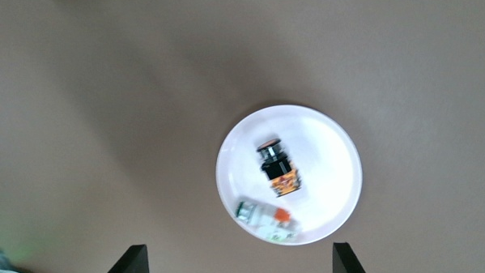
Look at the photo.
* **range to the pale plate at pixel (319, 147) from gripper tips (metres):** 0.255
